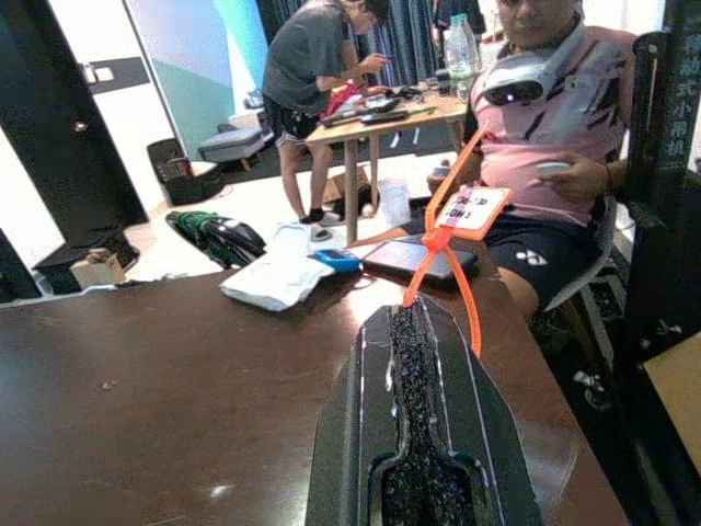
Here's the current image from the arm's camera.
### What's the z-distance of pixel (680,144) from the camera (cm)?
Measured from the camera, pixel (680,144) is 80.3cm away.

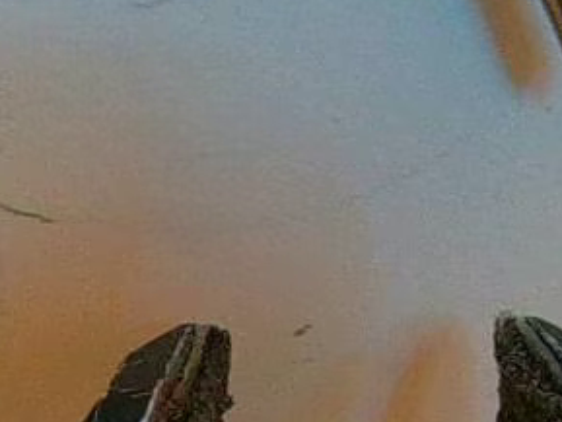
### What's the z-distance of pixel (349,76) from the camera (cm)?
Measured from the camera, pixel (349,76) is 10.9cm away.

